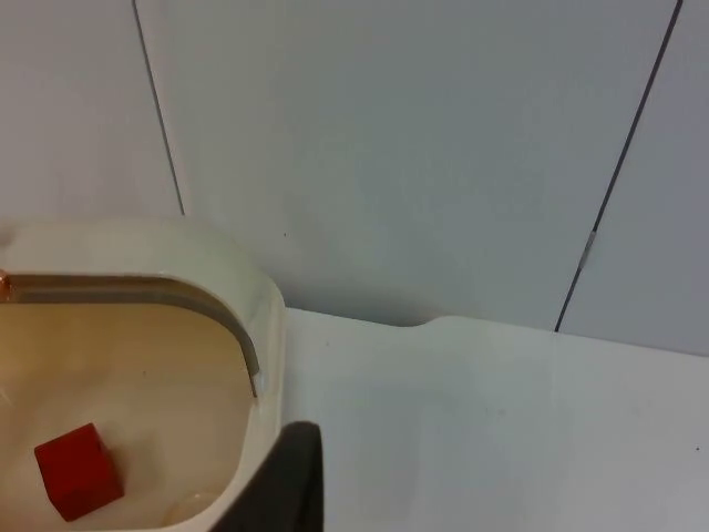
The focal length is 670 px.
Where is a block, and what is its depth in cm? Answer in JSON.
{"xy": [78, 471], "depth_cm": 54.6}
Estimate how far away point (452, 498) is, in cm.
59.0
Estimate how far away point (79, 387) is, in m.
0.656
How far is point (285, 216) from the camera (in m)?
0.679
